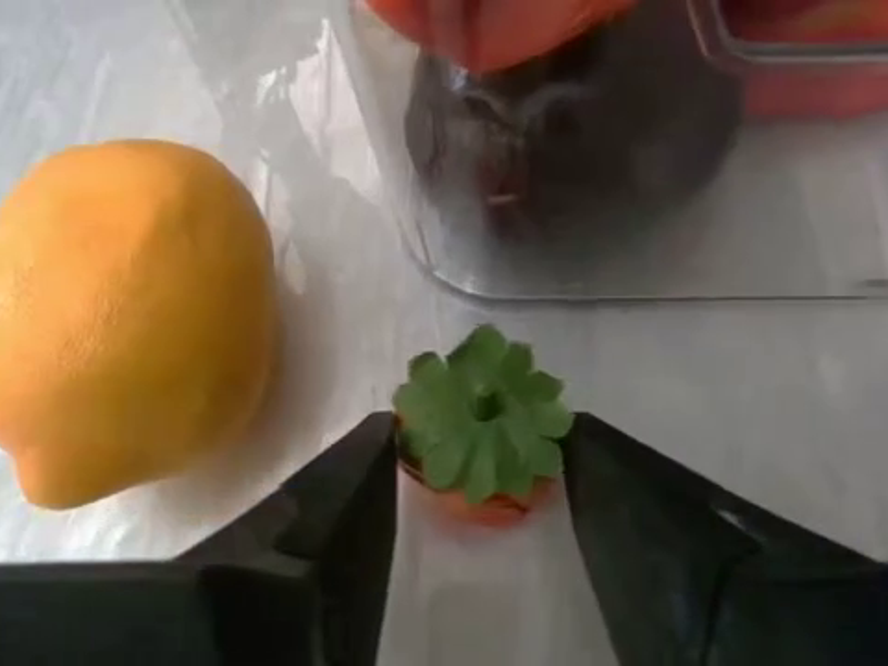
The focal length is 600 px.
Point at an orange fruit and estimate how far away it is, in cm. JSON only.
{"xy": [113, 330], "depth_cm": 8.7}
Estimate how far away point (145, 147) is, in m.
0.11
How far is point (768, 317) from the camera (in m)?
0.13
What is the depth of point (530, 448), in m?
0.10
